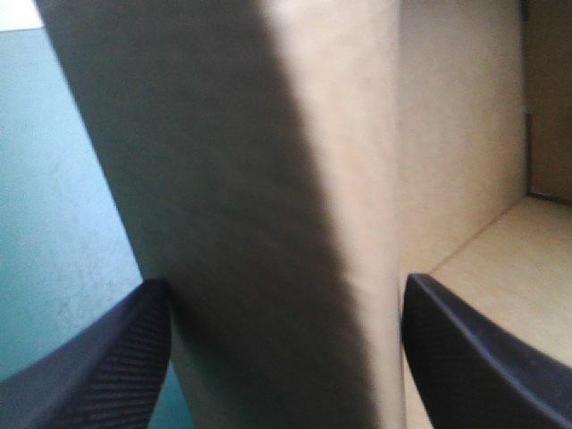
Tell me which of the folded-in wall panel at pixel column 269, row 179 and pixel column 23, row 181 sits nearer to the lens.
That would be the folded-in wall panel at pixel column 269, row 179.
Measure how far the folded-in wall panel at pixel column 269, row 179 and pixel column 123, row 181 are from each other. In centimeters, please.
~5.1 cm
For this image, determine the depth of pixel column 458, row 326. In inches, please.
Roughly 3.5 in.
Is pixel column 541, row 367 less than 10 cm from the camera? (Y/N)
Y
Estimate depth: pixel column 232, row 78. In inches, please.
The depth is 2.8 in.
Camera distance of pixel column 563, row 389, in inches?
I'd say 2.6 in.
